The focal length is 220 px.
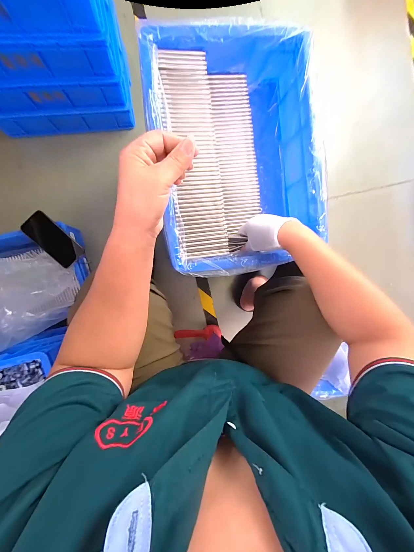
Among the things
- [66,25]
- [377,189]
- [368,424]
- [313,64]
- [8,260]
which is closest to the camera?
[368,424]

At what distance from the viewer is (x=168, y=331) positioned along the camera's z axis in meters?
0.43

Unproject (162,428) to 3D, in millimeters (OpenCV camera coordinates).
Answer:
(-39, 133, 193)

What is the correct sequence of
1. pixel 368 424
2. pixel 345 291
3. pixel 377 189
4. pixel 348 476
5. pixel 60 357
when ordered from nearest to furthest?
pixel 348 476, pixel 368 424, pixel 60 357, pixel 345 291, pixel 377 189

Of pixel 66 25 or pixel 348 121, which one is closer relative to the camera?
pixel 66 25

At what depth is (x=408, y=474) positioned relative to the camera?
0.16m

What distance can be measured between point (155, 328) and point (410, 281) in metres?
1.11

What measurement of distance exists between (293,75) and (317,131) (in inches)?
15.81

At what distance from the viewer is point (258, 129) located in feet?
1.64

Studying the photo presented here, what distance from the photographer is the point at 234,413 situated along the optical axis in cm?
22.9

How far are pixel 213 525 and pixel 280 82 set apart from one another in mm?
690

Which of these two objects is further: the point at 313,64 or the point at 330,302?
the point at 313,64

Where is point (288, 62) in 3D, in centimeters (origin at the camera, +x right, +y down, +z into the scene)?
(16.0, -41.9, 43.2)

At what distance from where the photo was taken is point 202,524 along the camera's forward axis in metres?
0.14

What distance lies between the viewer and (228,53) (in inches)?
15.87

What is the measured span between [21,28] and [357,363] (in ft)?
2.69

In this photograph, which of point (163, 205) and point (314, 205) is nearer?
point (163, 205)

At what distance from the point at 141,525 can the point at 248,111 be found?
1.987 ft

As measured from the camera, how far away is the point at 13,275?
23.48 inches

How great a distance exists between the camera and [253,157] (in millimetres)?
477

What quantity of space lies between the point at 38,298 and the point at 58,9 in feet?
2.03

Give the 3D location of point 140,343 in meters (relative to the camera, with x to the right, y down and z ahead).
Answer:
(-0.095, 0.097, 0.317)

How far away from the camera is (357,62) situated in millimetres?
725
